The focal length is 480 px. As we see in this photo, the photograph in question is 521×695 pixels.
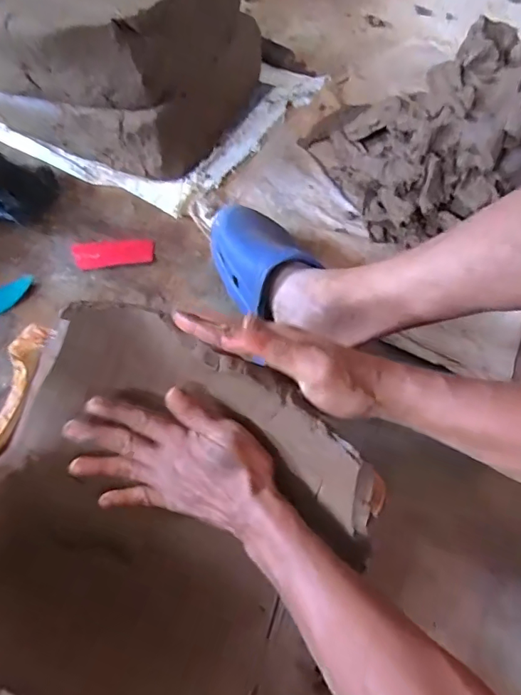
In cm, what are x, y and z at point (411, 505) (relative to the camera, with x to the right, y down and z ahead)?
(15.5, 16.2, 51.6)

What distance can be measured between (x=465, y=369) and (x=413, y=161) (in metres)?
0.268

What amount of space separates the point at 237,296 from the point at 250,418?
8.08 inches

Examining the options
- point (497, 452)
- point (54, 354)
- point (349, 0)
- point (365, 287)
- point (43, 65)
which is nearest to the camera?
point (497, 452)

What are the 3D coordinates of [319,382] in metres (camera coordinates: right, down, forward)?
(0.041, 0.023, 0.339)

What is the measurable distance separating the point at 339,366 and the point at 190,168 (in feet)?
1.729

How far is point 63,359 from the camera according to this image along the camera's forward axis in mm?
398

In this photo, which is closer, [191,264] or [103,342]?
[103,342]

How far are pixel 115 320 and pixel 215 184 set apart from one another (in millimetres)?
416

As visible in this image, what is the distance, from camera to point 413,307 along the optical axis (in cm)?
46.7

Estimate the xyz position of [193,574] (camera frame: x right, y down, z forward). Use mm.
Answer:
(-60, 203, 444)

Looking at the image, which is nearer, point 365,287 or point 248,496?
point 248,496

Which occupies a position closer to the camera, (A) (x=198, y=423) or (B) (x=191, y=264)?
(A) (x=198, y=423)

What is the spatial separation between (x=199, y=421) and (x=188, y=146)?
1.636 ft

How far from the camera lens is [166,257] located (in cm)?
66.3

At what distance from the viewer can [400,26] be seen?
1009mm

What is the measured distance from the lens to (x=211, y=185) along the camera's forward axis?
2.420 ft

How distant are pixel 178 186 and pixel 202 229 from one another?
0.337ft

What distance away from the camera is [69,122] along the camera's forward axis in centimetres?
68.2

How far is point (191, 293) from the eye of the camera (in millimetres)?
641

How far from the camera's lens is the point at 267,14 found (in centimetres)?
98.0

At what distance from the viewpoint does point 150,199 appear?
72.6cm

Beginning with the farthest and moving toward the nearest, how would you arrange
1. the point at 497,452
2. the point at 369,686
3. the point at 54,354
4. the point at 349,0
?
the point at 349,0 > the point at 54,354 > the point at 497,452 > the point at 369,686
